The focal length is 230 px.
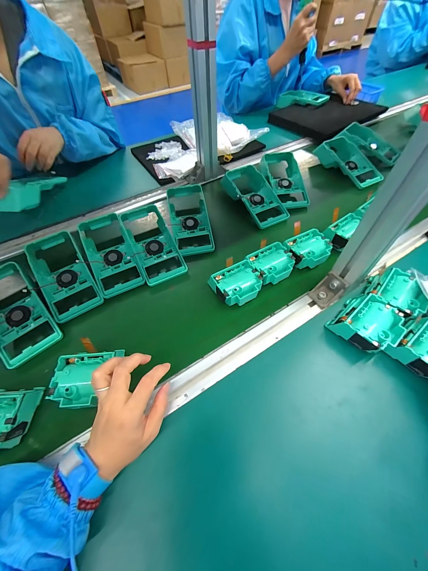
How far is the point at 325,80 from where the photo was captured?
90.6 cm

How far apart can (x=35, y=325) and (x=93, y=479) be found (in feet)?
0.845

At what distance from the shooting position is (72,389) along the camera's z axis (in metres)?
0.297

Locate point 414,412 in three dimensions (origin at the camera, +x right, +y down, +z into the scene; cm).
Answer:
(25.3, 16.0, 29.2)

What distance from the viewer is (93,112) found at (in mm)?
653

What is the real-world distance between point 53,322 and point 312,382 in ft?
1.338

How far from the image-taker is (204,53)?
0.435 metres

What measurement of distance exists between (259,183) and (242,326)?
1.224ft

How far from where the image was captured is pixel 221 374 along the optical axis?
330 mm

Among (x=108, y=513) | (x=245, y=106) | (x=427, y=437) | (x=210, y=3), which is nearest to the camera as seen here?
(x=108, y=513)

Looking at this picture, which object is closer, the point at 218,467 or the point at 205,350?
the point at 218,467

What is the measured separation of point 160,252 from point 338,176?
0.520 meters

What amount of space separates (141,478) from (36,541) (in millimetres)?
101

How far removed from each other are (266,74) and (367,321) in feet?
3.020

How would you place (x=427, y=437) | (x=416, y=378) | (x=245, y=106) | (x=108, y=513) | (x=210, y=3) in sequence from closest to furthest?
(x=108, y=513) < (x=427, y=437) < (x=416, y=378) < (x=210, y=3) < (x=245, y=106)

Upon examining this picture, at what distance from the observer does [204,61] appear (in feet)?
1.452

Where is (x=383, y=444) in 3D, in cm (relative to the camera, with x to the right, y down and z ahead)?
(19.9, 18.7, 27.1)

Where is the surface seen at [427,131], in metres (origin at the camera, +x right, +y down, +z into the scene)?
(0.195, -0.141, 0.211)

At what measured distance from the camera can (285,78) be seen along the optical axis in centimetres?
94.6

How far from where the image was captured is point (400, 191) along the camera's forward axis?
24.9 cm

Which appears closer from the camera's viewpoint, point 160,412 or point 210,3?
point 160,412

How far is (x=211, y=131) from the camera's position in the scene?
0.540 m

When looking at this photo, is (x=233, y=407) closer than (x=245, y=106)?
Yes
